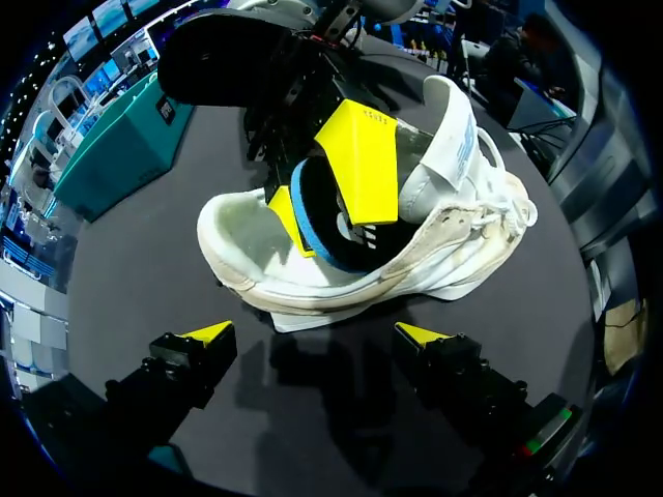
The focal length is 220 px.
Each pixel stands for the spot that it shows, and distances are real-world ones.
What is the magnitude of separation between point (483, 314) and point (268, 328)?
0.200m

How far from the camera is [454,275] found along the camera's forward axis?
0.130 metres

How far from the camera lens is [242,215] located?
0.367 ft

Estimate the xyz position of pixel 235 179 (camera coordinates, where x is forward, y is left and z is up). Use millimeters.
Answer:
(252, 113, 86)

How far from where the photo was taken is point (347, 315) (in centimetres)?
16.8

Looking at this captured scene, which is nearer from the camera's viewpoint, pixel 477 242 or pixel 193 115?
pixel 477 242

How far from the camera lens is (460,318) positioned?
0.163 metres

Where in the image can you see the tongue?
(456, 135)

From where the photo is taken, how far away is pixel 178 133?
0.310 metres

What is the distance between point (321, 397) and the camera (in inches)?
6.00

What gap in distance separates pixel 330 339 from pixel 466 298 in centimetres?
13.0

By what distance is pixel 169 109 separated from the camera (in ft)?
0.888

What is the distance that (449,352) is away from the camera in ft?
0.211

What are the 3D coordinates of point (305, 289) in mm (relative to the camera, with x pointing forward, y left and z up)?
(106, 10, -20)

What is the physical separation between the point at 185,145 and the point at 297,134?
1.098 ft

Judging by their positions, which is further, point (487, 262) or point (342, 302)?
point (487, 262)

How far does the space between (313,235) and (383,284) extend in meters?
0.041

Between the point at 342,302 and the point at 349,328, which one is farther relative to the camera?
the point at 349,328
